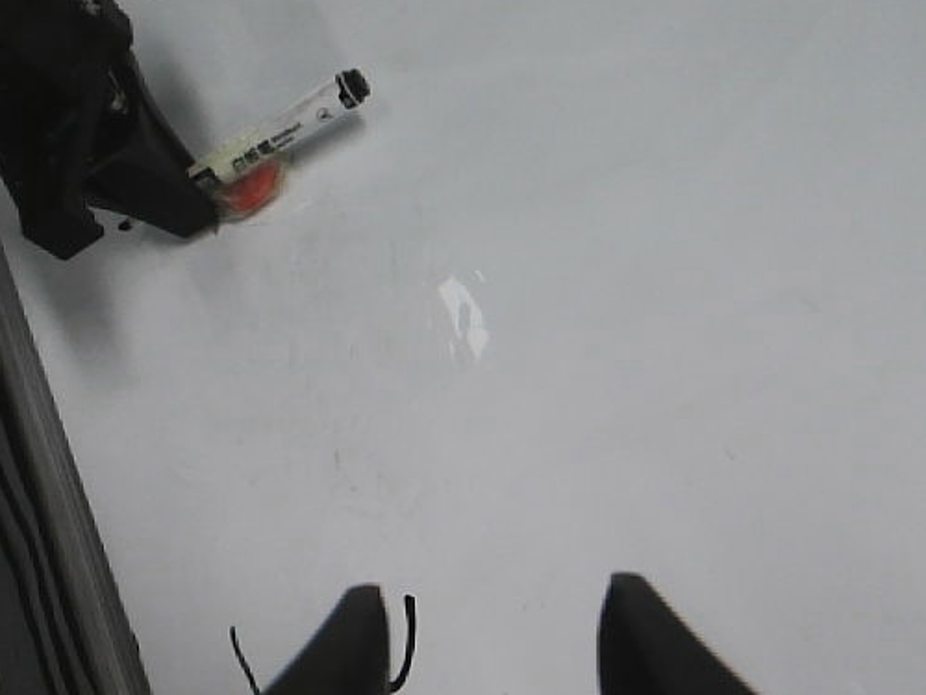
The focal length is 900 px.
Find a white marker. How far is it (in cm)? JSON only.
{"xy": [345, 93], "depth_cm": 40.1}
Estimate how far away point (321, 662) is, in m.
0.091
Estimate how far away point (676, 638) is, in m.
0.095
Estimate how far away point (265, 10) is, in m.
0.456
